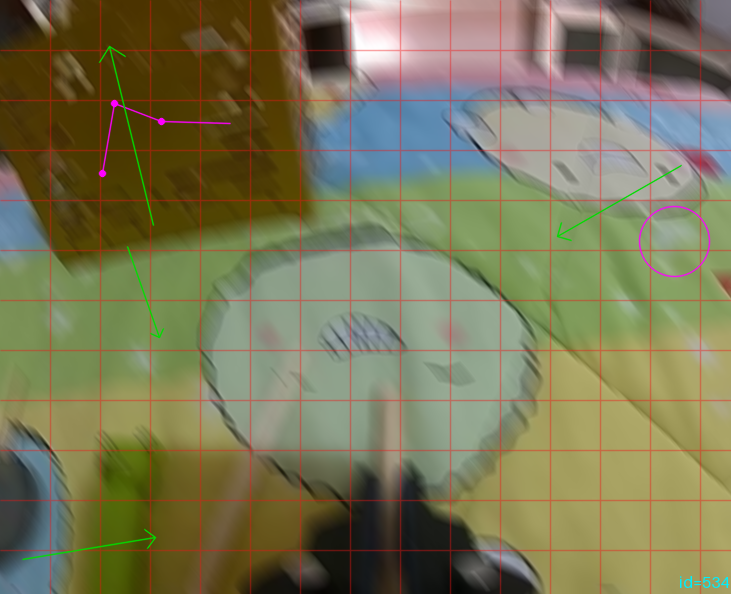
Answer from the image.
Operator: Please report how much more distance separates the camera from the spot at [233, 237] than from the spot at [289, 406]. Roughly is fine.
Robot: 7 cm
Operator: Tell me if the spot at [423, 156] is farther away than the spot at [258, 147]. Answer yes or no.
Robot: yes
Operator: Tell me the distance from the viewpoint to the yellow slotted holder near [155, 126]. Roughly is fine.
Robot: 18 cm
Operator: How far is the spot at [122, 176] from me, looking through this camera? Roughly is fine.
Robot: 19 cm
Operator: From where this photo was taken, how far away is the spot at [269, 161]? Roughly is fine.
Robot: 20 cm
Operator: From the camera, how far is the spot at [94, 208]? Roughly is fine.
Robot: 20 cm
